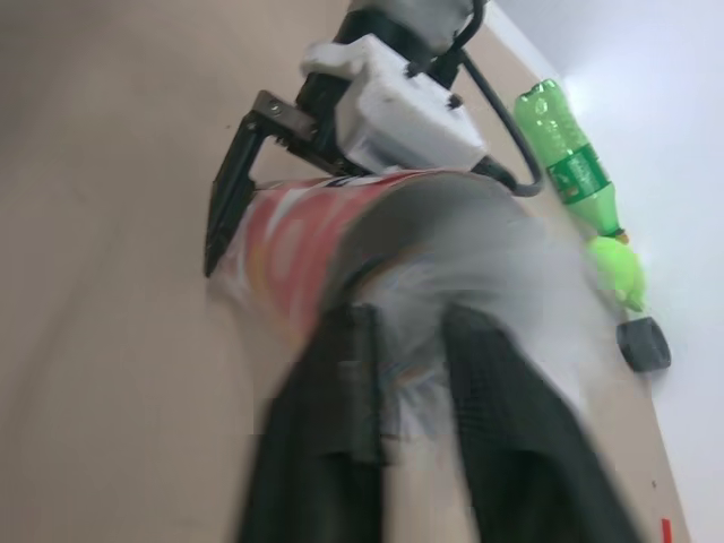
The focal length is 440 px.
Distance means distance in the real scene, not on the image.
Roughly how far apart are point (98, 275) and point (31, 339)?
0.106 feet

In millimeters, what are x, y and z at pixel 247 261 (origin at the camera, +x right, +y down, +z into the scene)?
(-44, -4, 170)

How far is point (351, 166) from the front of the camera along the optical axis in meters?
0.18

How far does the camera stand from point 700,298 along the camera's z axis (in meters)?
0.54

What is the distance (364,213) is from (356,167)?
0.247 ft

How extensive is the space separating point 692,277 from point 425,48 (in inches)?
21.01

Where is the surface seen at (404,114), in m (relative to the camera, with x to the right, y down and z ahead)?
(0.013, -0.049, 0.138)

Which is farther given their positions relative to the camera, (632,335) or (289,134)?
(632,335)

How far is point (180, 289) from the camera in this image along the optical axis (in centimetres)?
19.1

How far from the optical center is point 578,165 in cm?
57.2

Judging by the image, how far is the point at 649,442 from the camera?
0.49m

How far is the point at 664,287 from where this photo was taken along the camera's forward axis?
0.57 meters

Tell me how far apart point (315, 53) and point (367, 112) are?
6.9 cm

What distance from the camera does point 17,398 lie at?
14.3 centimetres

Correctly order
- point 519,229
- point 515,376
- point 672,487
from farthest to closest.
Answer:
point 672,487 → point 519,229 → point 515,376

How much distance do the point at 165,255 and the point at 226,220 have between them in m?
0.03

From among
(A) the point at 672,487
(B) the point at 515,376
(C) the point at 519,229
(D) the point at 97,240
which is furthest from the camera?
(A) the point at 672,487

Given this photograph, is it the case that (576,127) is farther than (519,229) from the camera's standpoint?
Yes

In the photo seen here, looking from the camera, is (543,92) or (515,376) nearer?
(515,376)

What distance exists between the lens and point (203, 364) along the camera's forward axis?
0.19 metres

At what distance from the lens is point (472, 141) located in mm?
149

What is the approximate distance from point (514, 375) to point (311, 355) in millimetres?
33

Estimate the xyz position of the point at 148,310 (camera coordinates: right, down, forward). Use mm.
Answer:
(-87, 15, 180)
